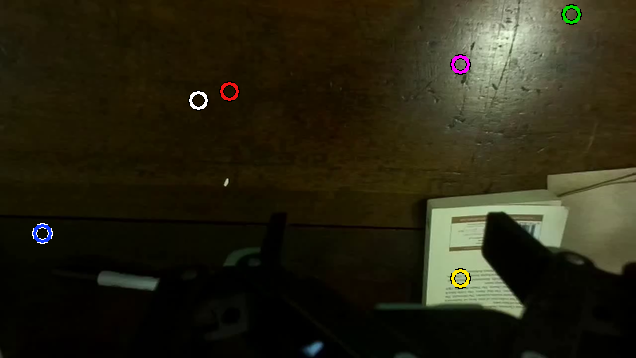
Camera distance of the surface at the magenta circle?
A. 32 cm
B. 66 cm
A
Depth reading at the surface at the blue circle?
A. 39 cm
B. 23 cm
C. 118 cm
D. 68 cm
A
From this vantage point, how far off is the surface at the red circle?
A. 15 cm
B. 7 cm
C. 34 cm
C
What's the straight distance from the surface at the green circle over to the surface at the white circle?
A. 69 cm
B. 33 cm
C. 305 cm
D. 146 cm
B
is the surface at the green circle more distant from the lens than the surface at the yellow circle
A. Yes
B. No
B
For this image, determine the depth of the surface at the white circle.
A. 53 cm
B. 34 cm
B
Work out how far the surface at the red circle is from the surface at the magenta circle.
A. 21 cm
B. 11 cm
A
